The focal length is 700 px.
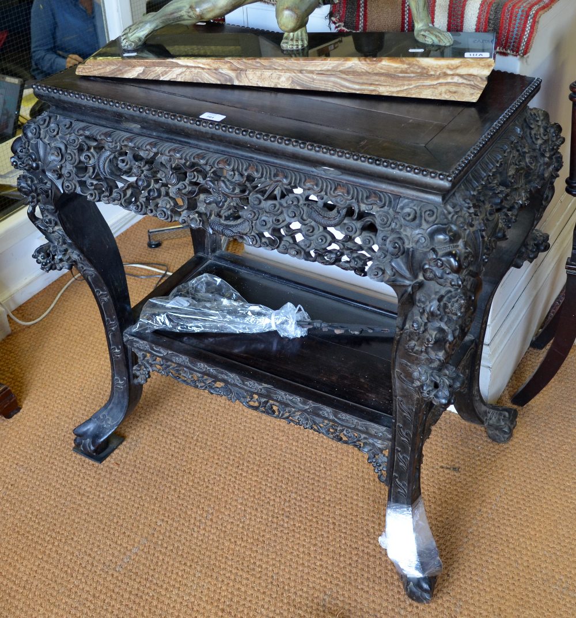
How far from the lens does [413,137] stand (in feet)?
3.18

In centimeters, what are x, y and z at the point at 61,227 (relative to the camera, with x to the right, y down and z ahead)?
(-42, -15, 129)

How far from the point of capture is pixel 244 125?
100 cm

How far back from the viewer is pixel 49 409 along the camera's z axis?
1.73 meters

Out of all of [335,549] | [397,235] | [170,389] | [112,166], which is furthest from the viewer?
[170,389]

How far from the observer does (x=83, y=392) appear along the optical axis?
1.77m

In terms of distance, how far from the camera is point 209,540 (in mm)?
1419

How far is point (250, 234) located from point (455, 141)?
0.32 m

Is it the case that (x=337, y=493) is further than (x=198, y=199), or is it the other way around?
(x=337, y=493)

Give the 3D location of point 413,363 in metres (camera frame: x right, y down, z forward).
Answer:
(0.19, 0.08, 1.03)

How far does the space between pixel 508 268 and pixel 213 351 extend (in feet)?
1.96

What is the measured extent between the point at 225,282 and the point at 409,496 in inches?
25.8

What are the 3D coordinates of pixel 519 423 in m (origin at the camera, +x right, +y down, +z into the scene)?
(0.55, 0.27, 1.66)

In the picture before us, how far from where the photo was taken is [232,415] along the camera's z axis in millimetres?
1698

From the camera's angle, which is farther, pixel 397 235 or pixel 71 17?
pixel 71 17

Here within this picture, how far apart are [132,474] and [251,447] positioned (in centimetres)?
27

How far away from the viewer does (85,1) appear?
204 centimetres

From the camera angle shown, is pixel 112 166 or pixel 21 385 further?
pixel 21 385

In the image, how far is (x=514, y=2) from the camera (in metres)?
1.24

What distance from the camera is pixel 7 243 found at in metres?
1.96

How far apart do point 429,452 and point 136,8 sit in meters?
1.58

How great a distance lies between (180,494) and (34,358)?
25.2 inches

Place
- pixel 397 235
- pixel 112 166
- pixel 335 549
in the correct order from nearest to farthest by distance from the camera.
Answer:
pixel 397 235 < pixel 112 166 < pixel 335 549
